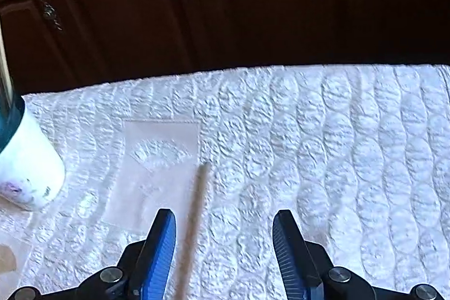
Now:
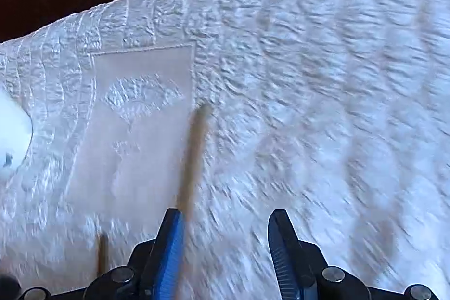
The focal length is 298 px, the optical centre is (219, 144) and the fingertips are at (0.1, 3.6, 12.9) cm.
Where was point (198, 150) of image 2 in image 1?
[202, 192]
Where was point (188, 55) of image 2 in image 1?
[196, 128]
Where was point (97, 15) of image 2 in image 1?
[128, 90]
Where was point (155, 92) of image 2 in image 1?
[171, 151]
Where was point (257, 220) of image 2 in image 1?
[241, 234]
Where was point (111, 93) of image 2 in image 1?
[137, 149]
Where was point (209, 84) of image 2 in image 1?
[209, 149]
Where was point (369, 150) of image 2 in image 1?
[311, 192]
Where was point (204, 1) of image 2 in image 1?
[208, 91]
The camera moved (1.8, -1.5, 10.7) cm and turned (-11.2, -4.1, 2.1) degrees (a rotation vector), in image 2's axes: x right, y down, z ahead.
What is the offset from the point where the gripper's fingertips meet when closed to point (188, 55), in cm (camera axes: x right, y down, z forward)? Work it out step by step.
Match in image 1: (196, 128)
Lens distortion: small
With the camera's turn undone = (196, 128) rotated by (11.2, 4.1, -2.1) degrees = (215, 69)
Parallax in x = 215 - 188 = 27 px
Pixels from centre = 215 - 219 = -4 px
Depth = (focal length * move right - pixels from centre * move ahead) / parallax = (298 * 1.8 - (-4) * 10.7) / 27 = (536.4 - (-42.8)) / 27 = 579.2 / 27 = 21.5 cm
Right of the camera: about -2.3 cm
Down from the camera: about -6.6 cm
Offset = (right, down, depth) - fingertips = (-2.3, -6.6, 21.5) - (0.1, 3.6, 12.9) = (-2.4, -10.2, 8.6) cm
Between the fingers? no
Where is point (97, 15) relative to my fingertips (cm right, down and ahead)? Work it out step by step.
Match in image 1: (128, 90)
Lens distortion: too large to triangulate
Depth: about 23.6 cm
Right of the camera: about -11.1 cm
Down from the camera: about -11.7 cm
Offset = (right, down, depth) - fingertips = (-11.1, -11.7, 23.6) - (0.1, 3.6, 12.9) = (-11.2, -15.3, 10.7) cm
Between the fingers? no
